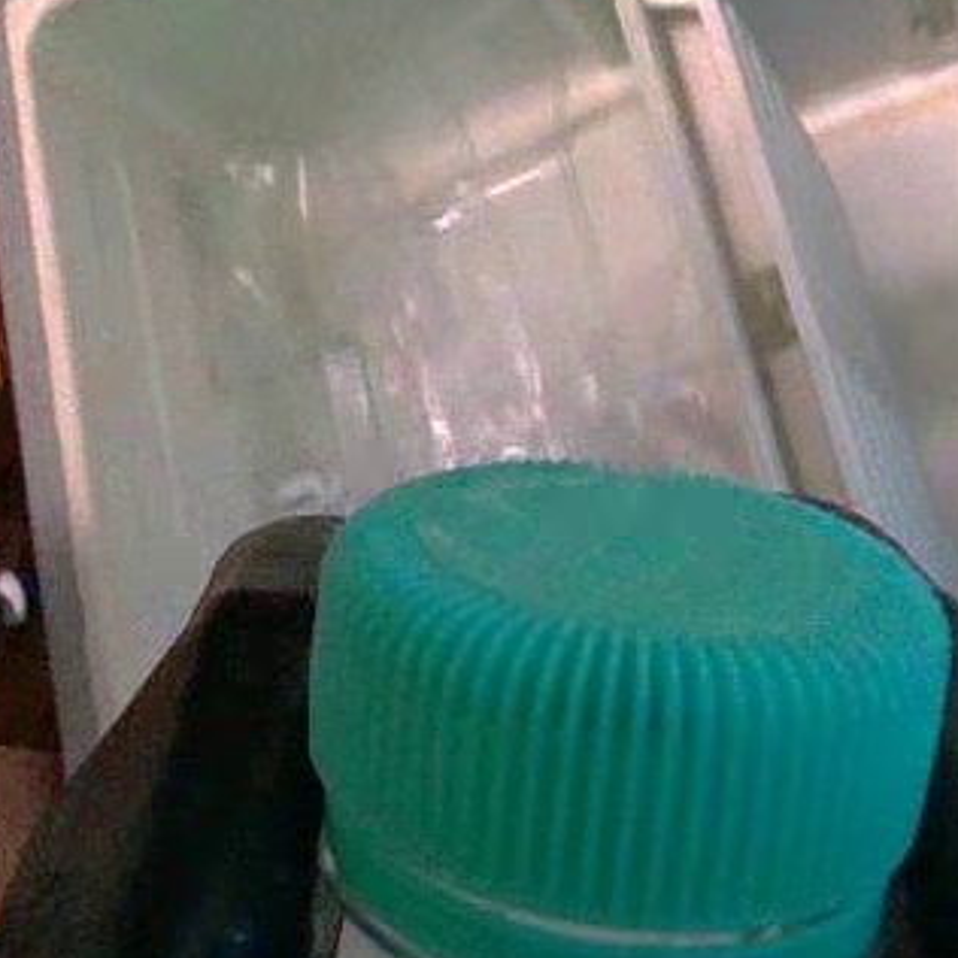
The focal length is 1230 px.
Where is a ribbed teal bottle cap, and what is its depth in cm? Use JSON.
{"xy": [629, 707], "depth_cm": 5.6}
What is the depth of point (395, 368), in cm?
49.9
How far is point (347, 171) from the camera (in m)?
0.527
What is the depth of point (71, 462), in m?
0.439
